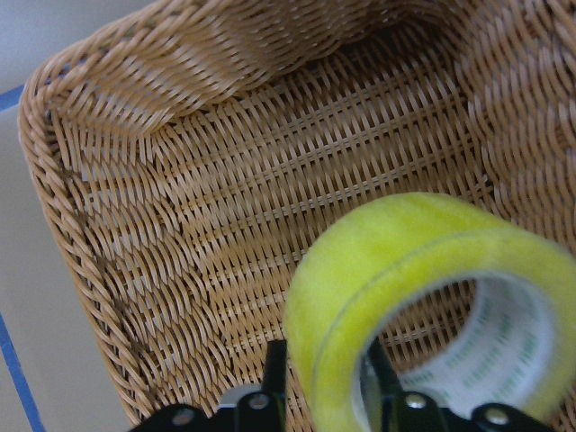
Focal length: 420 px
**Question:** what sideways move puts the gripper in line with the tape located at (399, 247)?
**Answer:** Right: 2.7cm.

